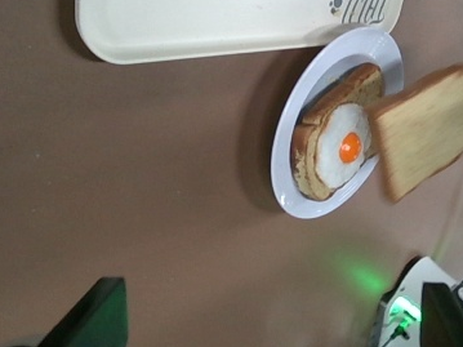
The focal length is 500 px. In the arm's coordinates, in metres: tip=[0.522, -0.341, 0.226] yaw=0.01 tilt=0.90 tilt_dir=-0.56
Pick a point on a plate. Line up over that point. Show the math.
Plate: at (366, 44)
Going straight down, the gripper lands at: (8, 96)
Error right in the picture ≈ 0.326 m
Error up in the picture ≈ -0.058 m (measured in the arm's xy plane; from this camera angle, the point appears above the landing spot)
Picture right, in the arm's axes = (cos(yaw), sin(yaw)) = (cos(0.01), sin(0.01)) = (1.000, 0.010)
Picture up, in the arm's axes = (-sin(yaw), cos(yaw)) = (-0.010, 1.000)
Move = error right × picture right + error up × picture up = 0.326 × (1.000, 0.010) + (-0.058) × (-0.010, 1.000) = (0.327, -0.055) m
Goal = tip + move = (0.522, -0.341) + (0.327, -0.055) = (0.849, -0.396) m
Length of the move = √(0.327² + (-0.055)²) = 0.332 m
Lined up before moving (within 0.02 m)? 0.332 ≥ 0.02, so no
